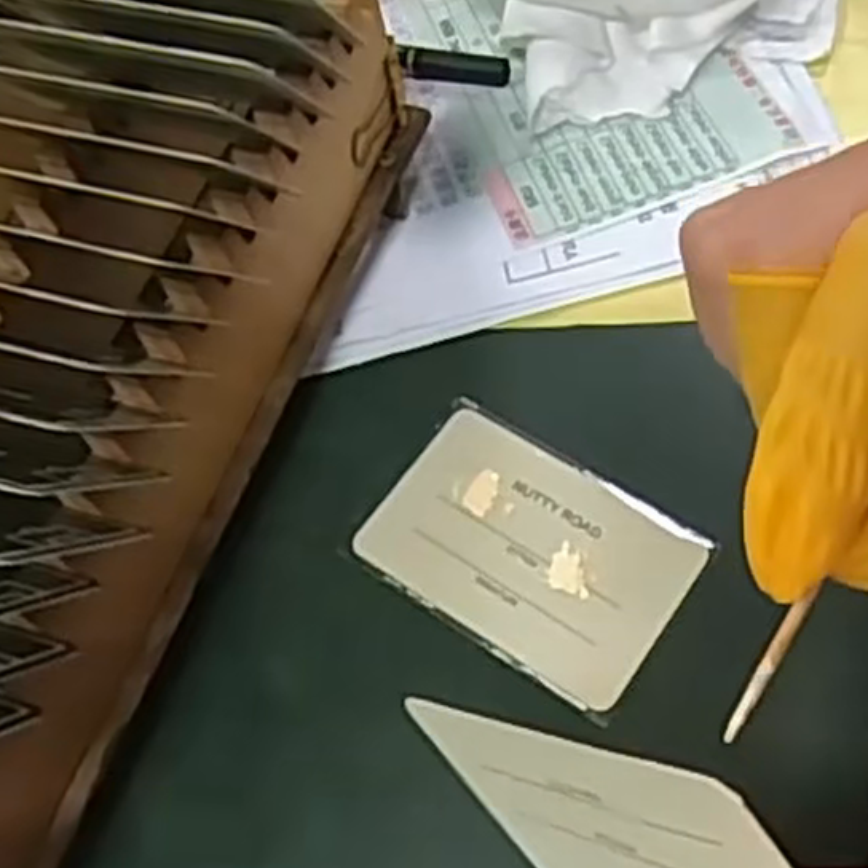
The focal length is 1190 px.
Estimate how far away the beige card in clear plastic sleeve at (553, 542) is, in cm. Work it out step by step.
Edges: (406, 470), (662, 637)
Actual span ~ 8.3 cm
Span in the image = sqrt((662 - 406)**2 + (637 - 470)**2) = 306 px
Depth = focal length * actual span / span in the image = 1190 * 8.3 / 306 = 32.3 cm
